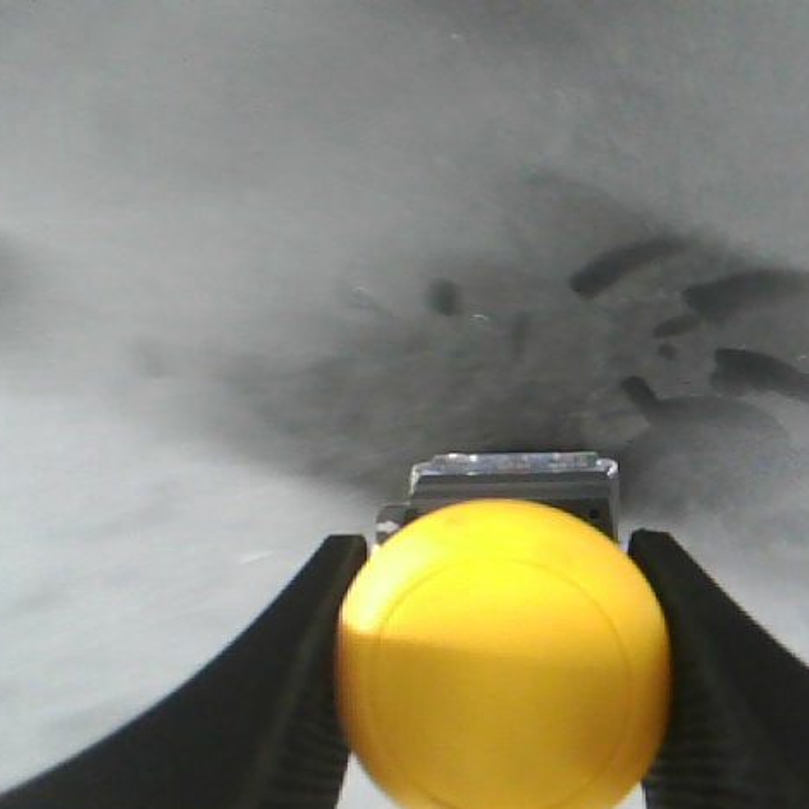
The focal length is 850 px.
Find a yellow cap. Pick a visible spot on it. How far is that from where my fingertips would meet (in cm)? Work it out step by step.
Where the fingertips would meet: pixel (497, 598), depth ≈ 12.0 cm
Yellow cap: pixel (501, 661), depth ≈ 9.4 cm
Forward = object depth - fingertip depth = 9.4 - 12.0 = -2.6 cm
Right of the fingertips ≈ 0.0 cm
Down from the fingertips ≈ 0.0 cm
Distance = sqrt(forward^2 + right^2 + down^2) = sqrt((-2.6)^2 + 0.0^2 + 0.0^2) = 2.6 cm
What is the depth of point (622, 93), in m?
0.176
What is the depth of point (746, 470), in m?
0.178
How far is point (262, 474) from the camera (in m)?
0.180
